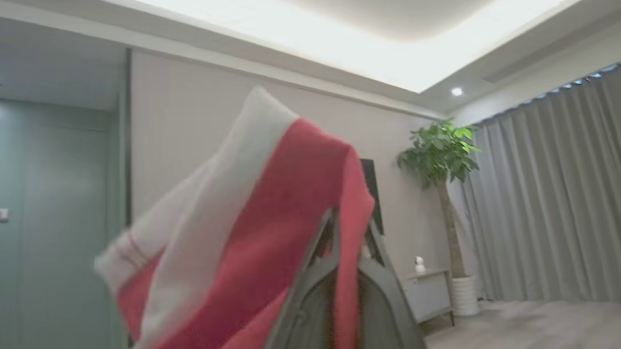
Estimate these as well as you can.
Not the pixel distance, the real one: how far is the spot at pixel 482,298 from the spot at pixel 486,28? No need to be exact.
about 2.8 m
Report the depth value at the spot at pixel 250,27. No need to be exact.
about 2.7 m
What's the range from the camera to the spot at pixel 602,130? No need to be exact.
about 2.7 m
Which is nearest the camera out of the spot at pixel 144,122 and the spot at pixel 482,298?
the spot at pixel 144,122
How far away does the spot at pixel 439,150 sit from the point where this was shot? No need to be exact.
about 3.2 m
What depth would a depth sensor at the camera report for the spot at pixel 135,54? No need to be exact.
about 2.4 m
How far is the spot at pixel 250,27 away from the spot at pixel 144,122? No need to be exact.
about 1.1 m
does the camera sit more than 5 m from the spot at pixel 486,28
Reply YES or NO.
NO
